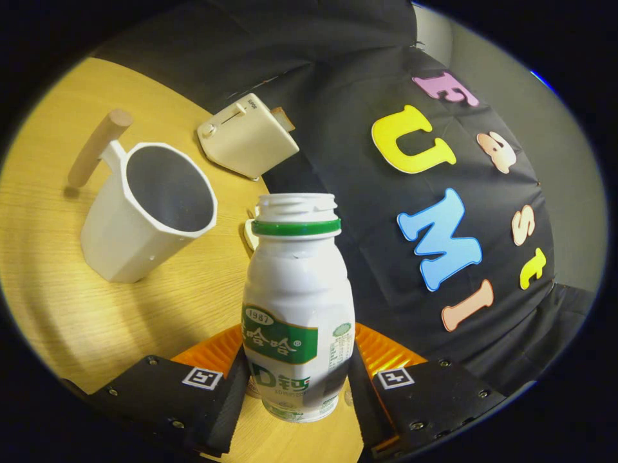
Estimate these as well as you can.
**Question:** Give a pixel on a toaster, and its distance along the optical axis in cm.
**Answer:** [245, 137], 44 centimetres

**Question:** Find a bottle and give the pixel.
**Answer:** [297, 302]

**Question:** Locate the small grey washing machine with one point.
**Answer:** not found

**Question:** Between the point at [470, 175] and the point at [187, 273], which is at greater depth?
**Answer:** point at [470, 175]

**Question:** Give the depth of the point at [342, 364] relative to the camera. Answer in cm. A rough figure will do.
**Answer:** 9

